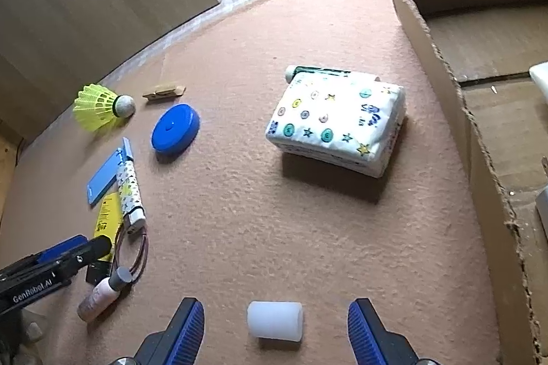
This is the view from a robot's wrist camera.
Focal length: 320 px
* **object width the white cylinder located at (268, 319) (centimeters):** 2.1
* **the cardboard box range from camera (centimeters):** 16.5
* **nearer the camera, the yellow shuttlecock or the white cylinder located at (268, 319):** white cylinder
